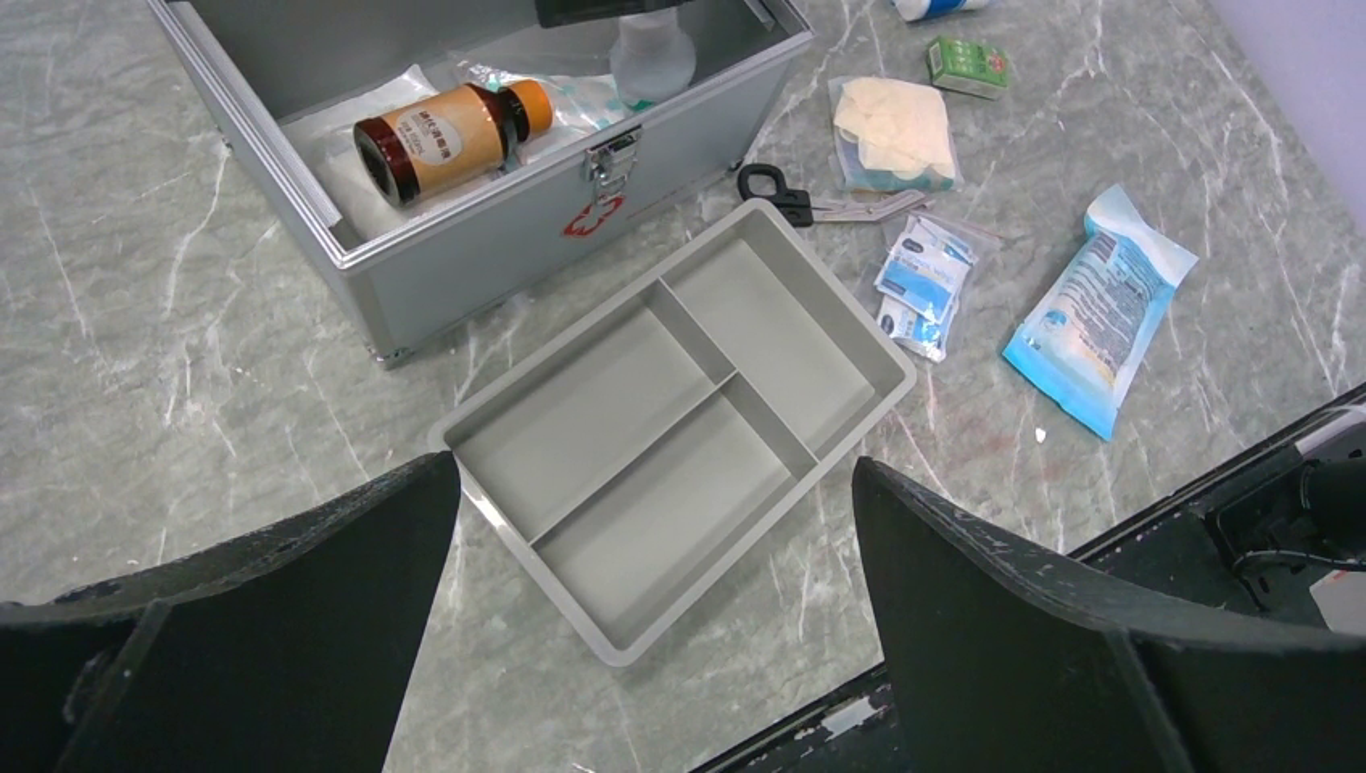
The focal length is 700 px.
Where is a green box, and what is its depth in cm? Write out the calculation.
Position in the image: (970, 68)
Edge pixels: (928, 59), (1007, 76)
Size in the image = √((1007 − 928)² + (76 − 59)²) = 81 px
True size ≈ 6.2 cm
Depth = focal length × true size ÷ size in the image = 700 × 6.2 ÷ 81 = 53.6 cm
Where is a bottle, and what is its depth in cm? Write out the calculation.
Position in the image: (448, 137)
Edge pixels: (366, 168), (550, 104)
Size in the image = √((550 − 366)² + (168 − 104)²) = 195 px
True size ≈ 10.2 cm
Depth = focal length × true size ÷ size in the image = 700 × 10.2 ÷ 195 = 36.6 cm
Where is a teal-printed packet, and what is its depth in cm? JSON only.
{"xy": [1083, 337], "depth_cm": 47.2}
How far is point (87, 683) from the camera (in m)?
0.058
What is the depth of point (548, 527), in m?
0.336
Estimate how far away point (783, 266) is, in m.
0.422
